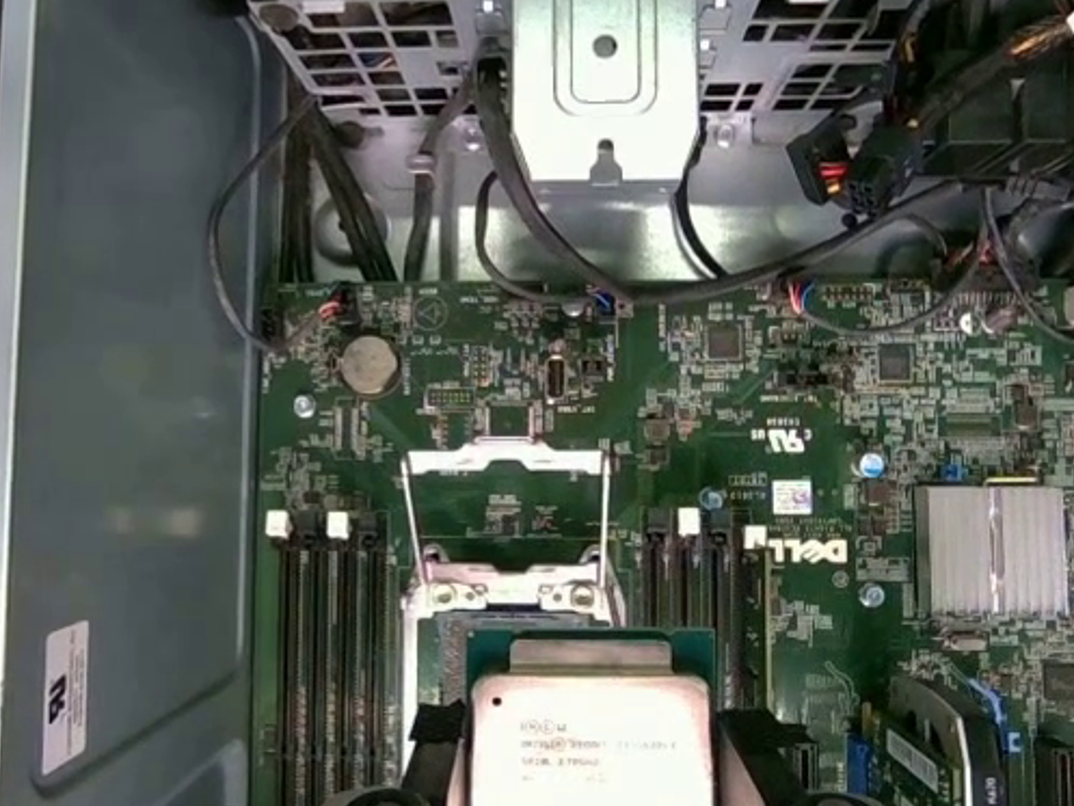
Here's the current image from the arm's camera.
Plotting raw top-origin pixel (x, y) centers on a standard y-up chart, which point sits nearer the chart's bottom, the finned heatsink or the metal drive cage? The metal drive cage
To push the finned heatsink away from the metal drive cage, should I put my hand on the left or right side of the finned heatsink, as seen from the camera? Left
Which way would a fan aimed from the metal drive cage at the finned heatsink push the air, right or left as seen by the camera? Right
If your eyes travel down the frame, which of the metal drive cage or the finned heatsink is the final one they meet? The finned heatsink
